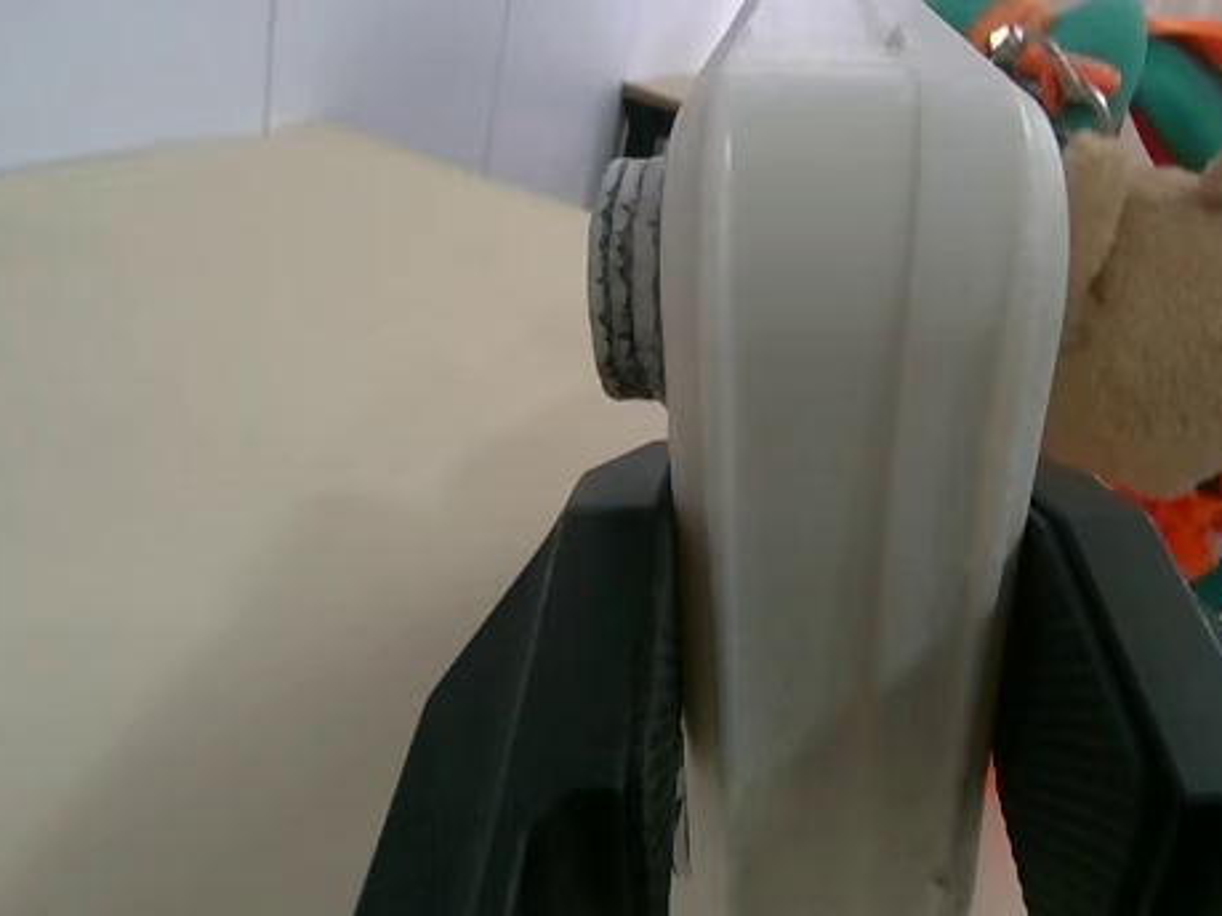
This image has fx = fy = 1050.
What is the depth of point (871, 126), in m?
0.066
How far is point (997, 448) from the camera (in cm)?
6.8
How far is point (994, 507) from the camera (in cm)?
6.9
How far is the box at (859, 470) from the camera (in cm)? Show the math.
Actual span ≈ 2.4 cm
Opposite edges: (670, 458), (1031, 482)
Span in pixels = √((1031 - 670)² + (482 - 458)²) = 362 px
Depth = focal length · actual span / span in pixels = 1050 · 2.4 / 362 = 7.0 cm
